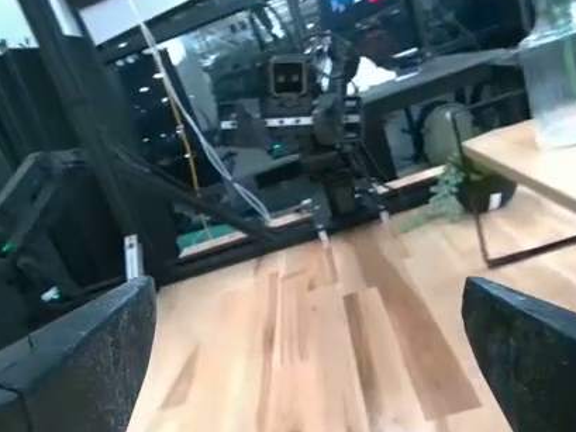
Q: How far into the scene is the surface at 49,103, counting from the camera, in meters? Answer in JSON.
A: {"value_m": 2.69}
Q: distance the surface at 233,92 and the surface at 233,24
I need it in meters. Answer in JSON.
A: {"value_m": 0.52}
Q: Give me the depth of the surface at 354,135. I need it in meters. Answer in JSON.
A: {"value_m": 0.58}
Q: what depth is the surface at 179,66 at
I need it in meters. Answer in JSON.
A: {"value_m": 3.67}
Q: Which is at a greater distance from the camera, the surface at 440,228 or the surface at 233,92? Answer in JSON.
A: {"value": "surface at 233,92"}
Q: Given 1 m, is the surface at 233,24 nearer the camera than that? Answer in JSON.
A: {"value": false}
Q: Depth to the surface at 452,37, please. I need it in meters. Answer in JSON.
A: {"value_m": 3.56}
